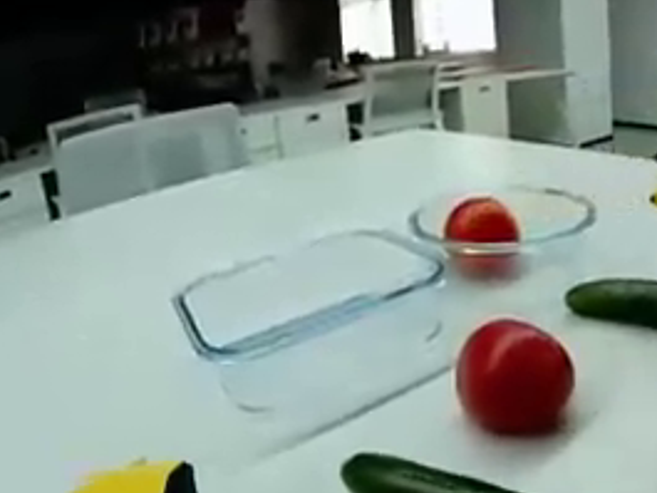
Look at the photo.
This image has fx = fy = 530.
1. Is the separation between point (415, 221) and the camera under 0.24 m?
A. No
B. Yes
A
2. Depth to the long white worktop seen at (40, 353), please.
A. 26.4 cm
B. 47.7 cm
B
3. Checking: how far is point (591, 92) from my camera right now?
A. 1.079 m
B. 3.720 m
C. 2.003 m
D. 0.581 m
B
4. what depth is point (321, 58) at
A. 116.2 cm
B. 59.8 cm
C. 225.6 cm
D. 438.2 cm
D
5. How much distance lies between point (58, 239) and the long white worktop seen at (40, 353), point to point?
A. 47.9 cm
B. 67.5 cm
A
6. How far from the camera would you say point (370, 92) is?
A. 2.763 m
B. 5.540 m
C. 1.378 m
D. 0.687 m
A
